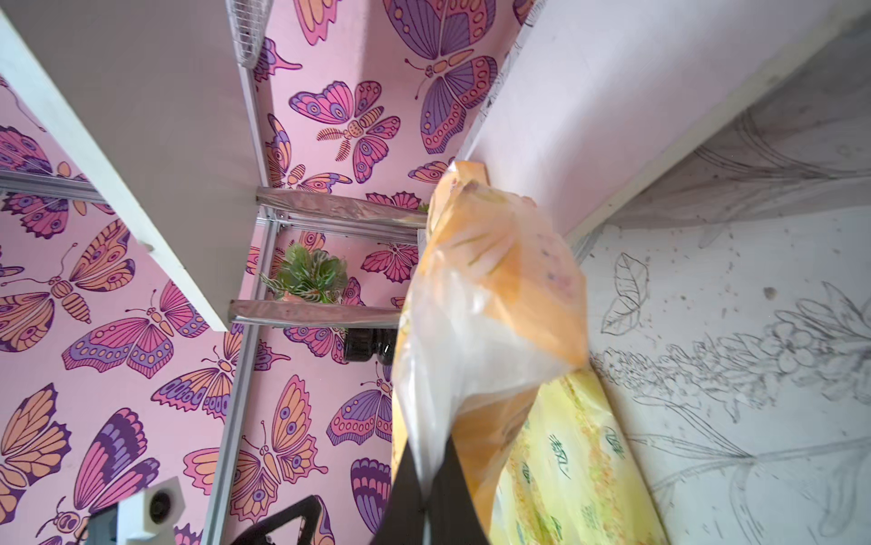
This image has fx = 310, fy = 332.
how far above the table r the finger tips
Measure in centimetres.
19.7 cm

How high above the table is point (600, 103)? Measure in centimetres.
6.5 cm

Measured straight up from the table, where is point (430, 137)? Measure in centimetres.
4.7 cm

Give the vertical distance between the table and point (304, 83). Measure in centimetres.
29.6 cm

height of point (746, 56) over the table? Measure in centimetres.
6.4 cm

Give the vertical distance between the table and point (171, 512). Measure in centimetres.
32.2 cm

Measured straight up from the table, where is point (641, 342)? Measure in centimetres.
0.0 cm

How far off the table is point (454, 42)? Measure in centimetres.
6.9 cm

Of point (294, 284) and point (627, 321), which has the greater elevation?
point (294, 284)

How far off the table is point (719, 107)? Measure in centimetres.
6.2 cm

